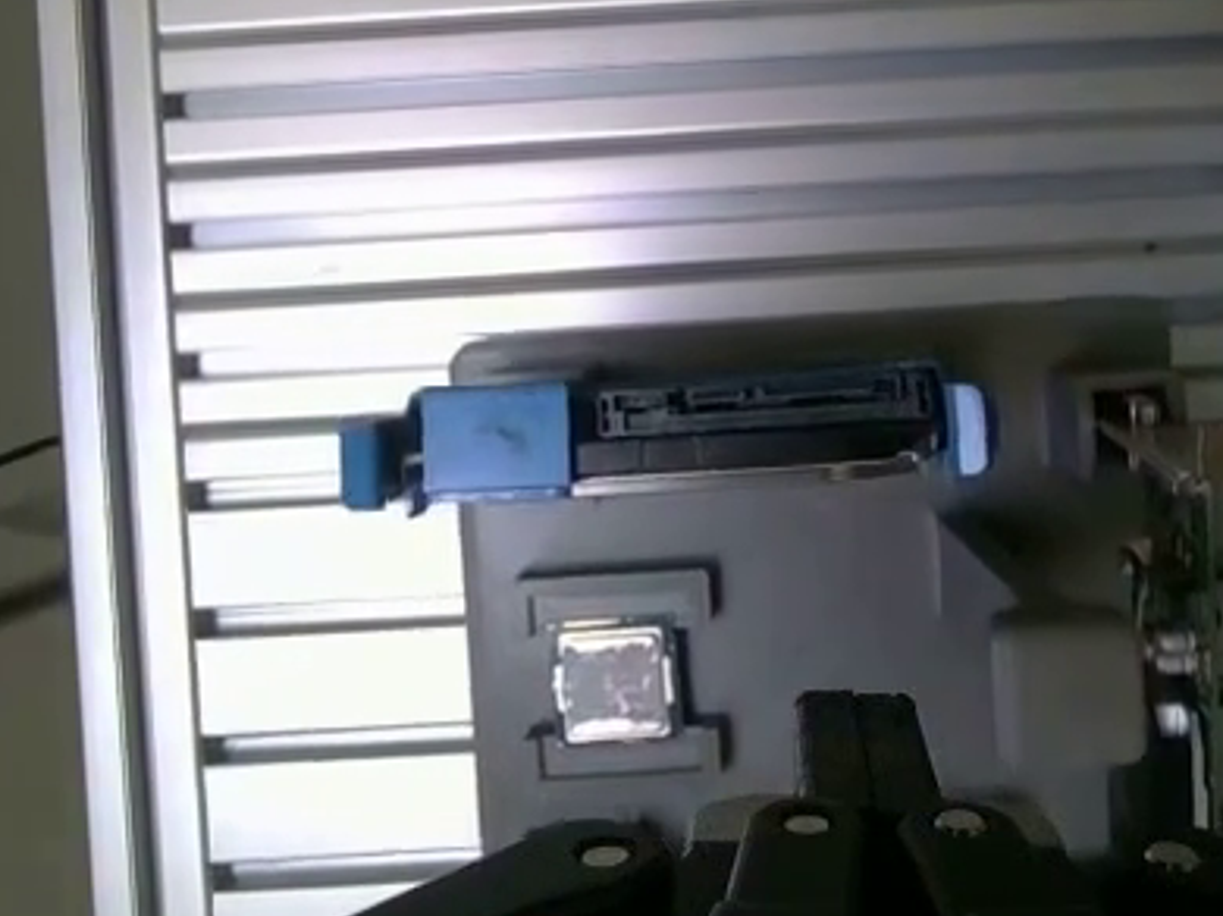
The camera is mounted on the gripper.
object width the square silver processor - 4 centimetres
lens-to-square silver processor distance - 36 centimetres
